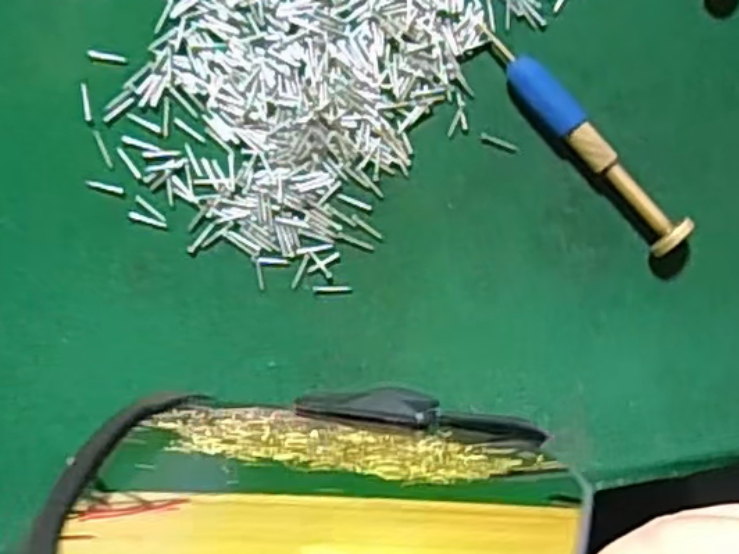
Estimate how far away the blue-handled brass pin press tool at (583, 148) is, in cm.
28.3
